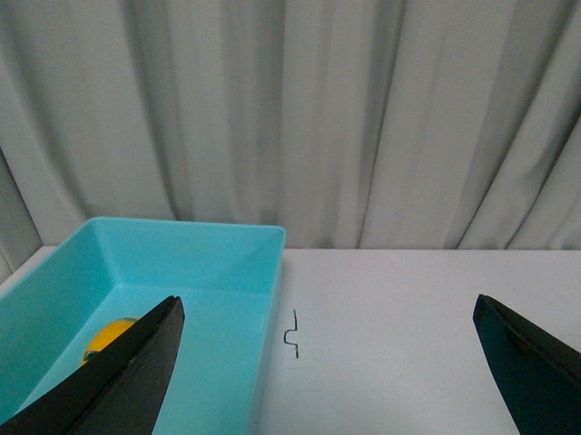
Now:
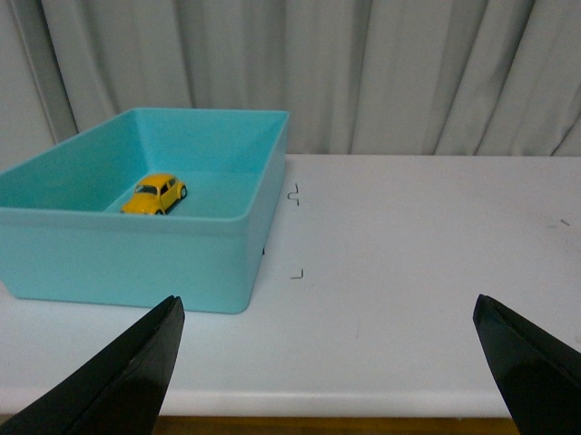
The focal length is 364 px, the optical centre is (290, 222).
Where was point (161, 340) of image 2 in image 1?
on the gripper
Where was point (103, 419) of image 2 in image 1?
on the gripper
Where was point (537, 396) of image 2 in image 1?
on the gripper
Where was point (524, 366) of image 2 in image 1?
on the gripper
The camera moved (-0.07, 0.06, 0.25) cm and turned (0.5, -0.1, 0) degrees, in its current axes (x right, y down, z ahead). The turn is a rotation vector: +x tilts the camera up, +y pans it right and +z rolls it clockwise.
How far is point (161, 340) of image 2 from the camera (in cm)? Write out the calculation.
In image 1: it moves with the camera, so can't triangulate
Depth ≈ 8.5 cm
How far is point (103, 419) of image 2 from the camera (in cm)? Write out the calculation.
In image 1: it moves with the camera, so can't triangulate
Depth ≈ 6.5 cm
